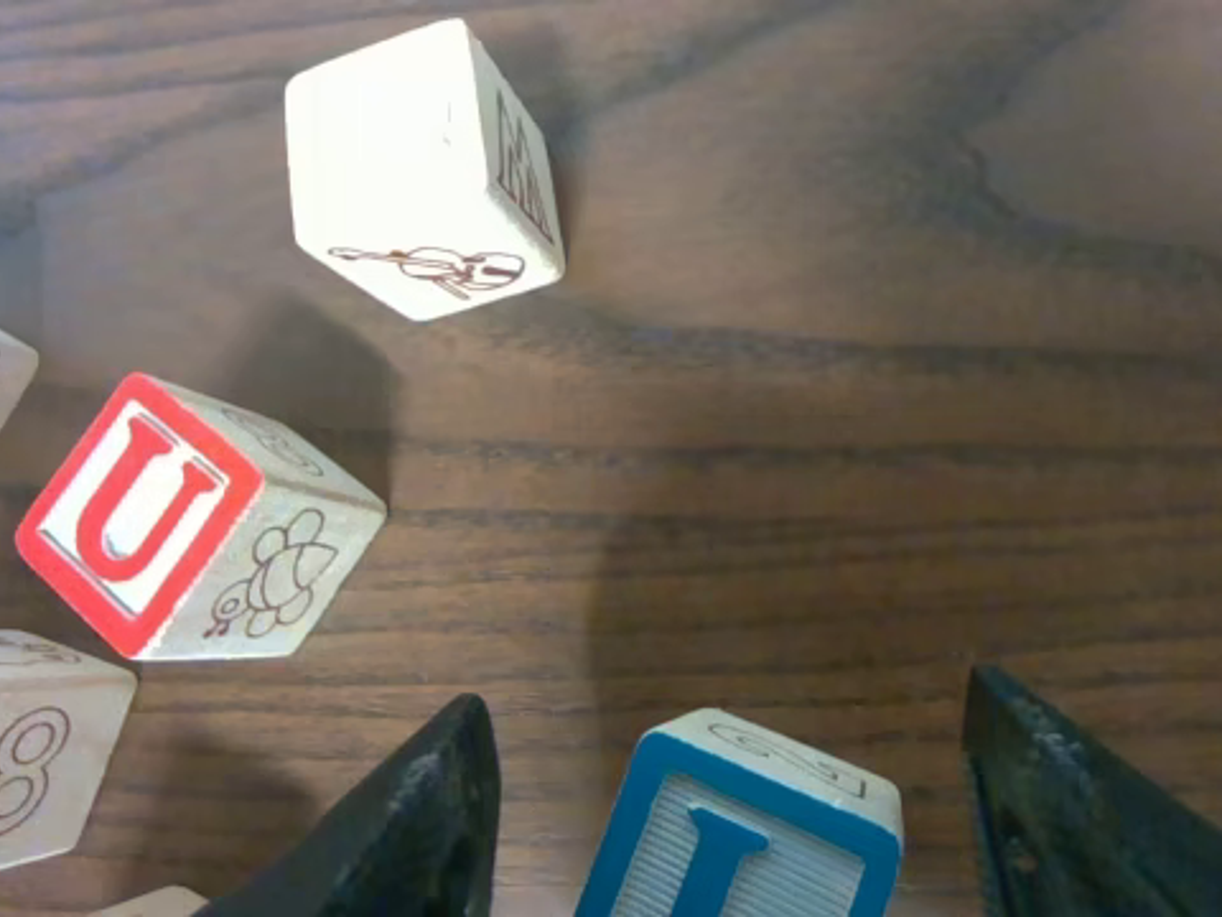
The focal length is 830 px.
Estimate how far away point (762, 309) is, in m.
0.133
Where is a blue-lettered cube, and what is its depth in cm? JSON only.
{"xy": [754, 829], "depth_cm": 8.6}
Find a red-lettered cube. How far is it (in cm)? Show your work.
Pixel: (199, 526)
Edges: (76, 449), (316, 621)
Size in pixels = √((316 − 76)² + (621 − 449)²) = 295 px
True size ≈ 4.2 cm
Depth = focal length × true size / size in pixels = 830 × 4.2 / 295 = 11.8 cm
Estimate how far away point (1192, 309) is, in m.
0.119
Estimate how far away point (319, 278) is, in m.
0.152
